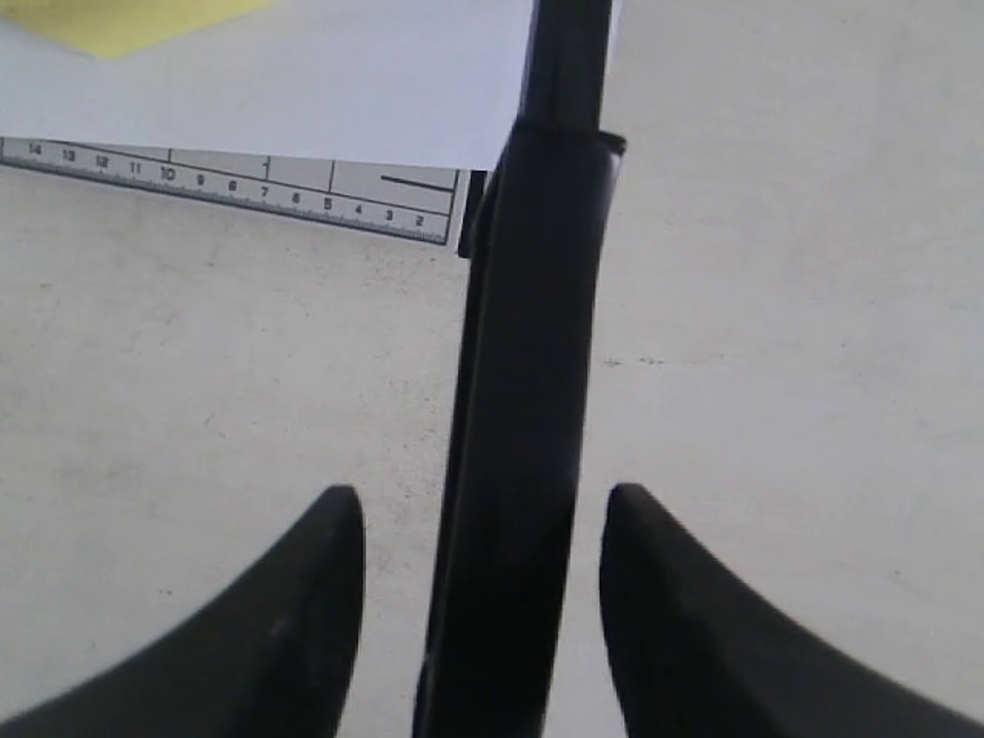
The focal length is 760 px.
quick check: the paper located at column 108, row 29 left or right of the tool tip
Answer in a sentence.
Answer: The side of the gripper that the paper located at column 108, row 29 is on is the left.
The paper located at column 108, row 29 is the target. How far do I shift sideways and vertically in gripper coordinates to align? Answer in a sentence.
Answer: To center the paper located at column 108, row 29 on the tool axis, the gripper moves 0.104 m left and 0.078 m up.
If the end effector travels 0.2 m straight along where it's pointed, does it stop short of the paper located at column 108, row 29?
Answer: Nope.
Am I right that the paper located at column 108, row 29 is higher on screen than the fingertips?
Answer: Yep.
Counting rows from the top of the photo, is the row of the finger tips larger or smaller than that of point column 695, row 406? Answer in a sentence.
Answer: The row number is larger for the finger tips.
